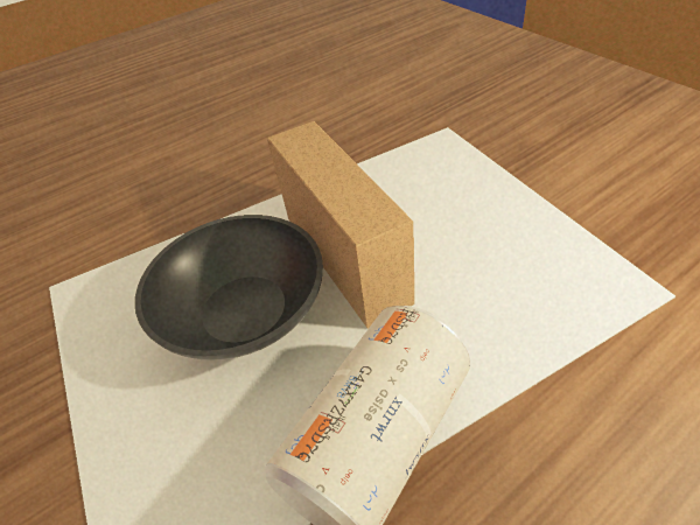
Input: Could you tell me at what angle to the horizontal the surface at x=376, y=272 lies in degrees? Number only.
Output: 90
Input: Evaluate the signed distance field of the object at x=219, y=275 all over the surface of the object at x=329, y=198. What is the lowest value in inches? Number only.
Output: 0.2
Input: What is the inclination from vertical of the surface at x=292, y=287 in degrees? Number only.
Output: 52
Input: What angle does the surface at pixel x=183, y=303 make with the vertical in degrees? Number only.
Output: 50
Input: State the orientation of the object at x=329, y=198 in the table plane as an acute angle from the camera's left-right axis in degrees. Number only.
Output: 62
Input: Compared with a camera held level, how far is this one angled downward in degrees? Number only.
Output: 46
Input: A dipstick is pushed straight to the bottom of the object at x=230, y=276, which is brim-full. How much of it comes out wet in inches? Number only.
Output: 1.4
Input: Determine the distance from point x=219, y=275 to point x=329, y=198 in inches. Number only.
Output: 5.0
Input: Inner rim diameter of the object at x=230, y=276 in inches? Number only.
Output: 4.9
